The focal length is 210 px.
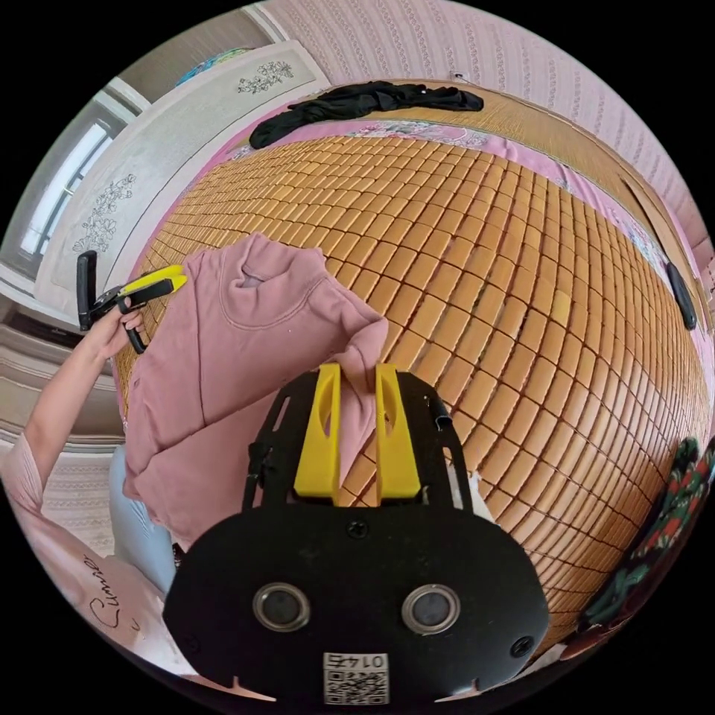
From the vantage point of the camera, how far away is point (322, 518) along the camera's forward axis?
4.6 centimetres

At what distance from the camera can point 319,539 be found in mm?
41

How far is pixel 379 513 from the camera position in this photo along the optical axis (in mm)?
47

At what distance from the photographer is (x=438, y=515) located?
0.149ft

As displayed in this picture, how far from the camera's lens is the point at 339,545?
0.131 feet

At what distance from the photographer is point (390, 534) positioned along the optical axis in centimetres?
4.2
